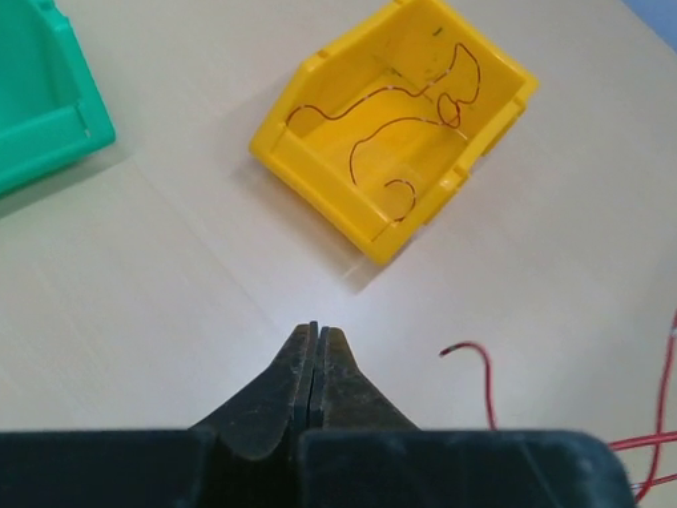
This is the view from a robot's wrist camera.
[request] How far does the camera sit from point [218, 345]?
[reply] Approximately 308 millimetres.
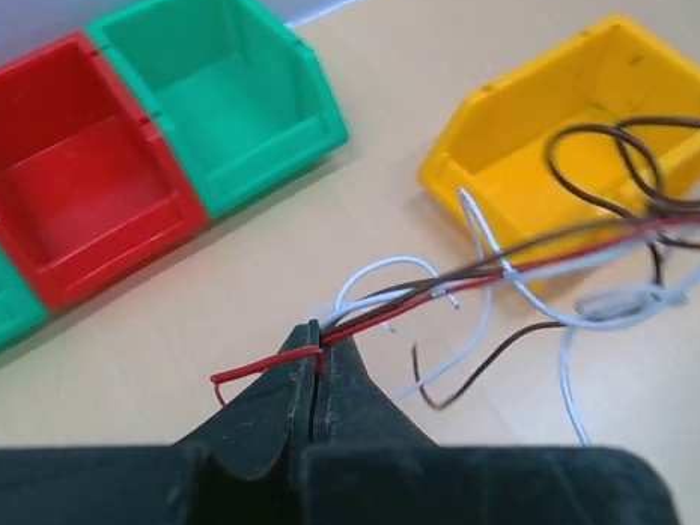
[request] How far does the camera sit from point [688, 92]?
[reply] Approximately 387 millimetres.
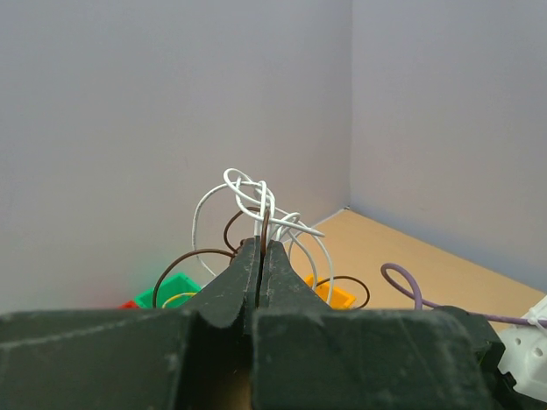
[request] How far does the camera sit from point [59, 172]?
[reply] Approximately 581 millimetres.
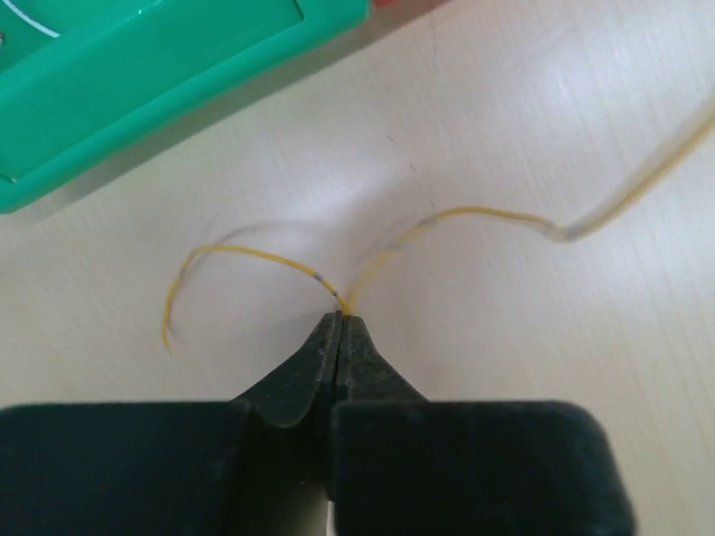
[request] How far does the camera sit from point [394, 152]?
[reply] Approximately 139 millimetres.
